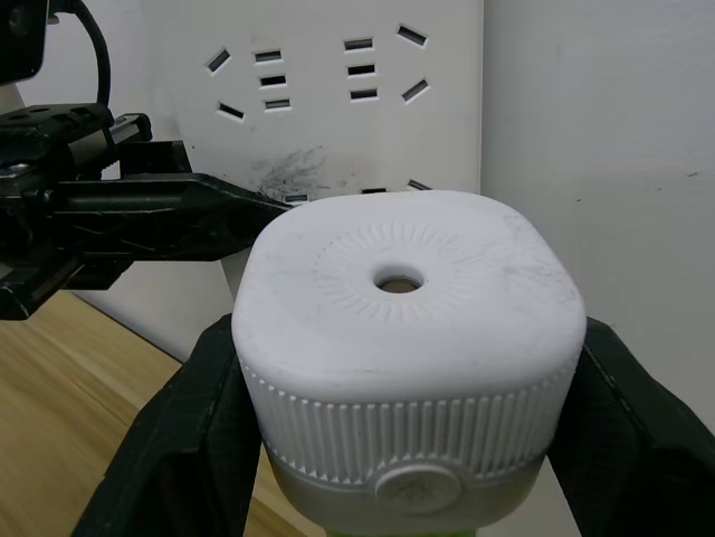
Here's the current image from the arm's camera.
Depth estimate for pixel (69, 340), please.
Roughly 45.9 centimetres

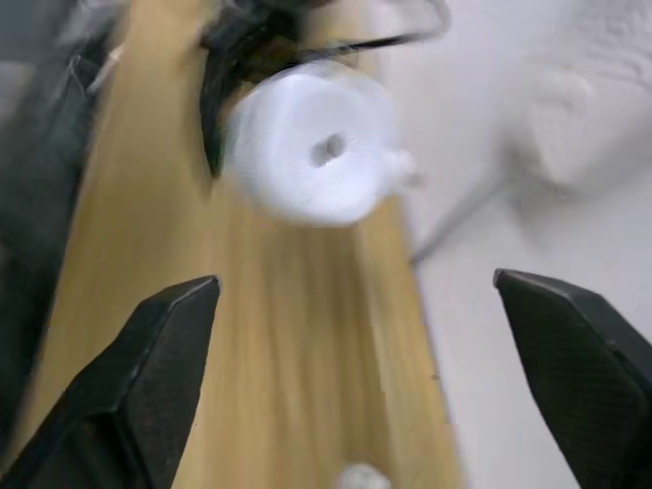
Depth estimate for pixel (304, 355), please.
Roughly 31.2 centimetres

